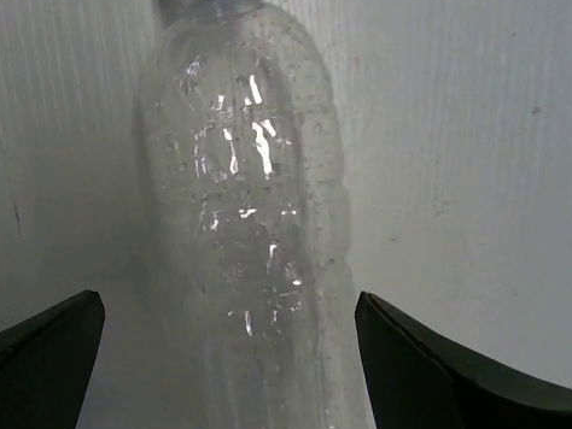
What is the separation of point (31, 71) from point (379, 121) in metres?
0.135

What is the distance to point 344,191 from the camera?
20.2cm

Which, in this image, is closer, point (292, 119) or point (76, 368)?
point (76, 368)

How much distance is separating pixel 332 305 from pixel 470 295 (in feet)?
0.215

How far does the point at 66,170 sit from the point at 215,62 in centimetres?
7.1

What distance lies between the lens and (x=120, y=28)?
0.174 metres

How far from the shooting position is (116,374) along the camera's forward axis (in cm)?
19.6

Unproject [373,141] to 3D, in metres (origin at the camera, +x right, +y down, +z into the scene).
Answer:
(0.036, -0.030, 0.201)

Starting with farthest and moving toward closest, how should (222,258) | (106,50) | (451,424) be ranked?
1. (222,258)
2. (106,50)
3. (451,424)

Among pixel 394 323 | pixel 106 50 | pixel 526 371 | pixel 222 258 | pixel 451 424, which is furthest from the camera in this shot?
pixel 526 371

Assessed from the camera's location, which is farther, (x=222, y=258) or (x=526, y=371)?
(x=526, y=371)

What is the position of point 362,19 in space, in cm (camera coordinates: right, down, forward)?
(2.9, -7.5, 19.2)

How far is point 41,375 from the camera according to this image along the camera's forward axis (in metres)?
0.101

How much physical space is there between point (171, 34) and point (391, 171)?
10.3cm

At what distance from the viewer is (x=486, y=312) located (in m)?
0.226

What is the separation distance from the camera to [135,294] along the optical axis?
0.630 feet

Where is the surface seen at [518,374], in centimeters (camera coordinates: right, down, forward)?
(4.3, 3.0, 8.9)

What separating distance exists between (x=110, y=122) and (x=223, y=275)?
76mm

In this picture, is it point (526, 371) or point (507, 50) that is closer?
point (507, 50)

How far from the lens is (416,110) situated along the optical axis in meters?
0.202

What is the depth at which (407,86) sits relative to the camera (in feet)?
0.655

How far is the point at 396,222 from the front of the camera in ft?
0.686
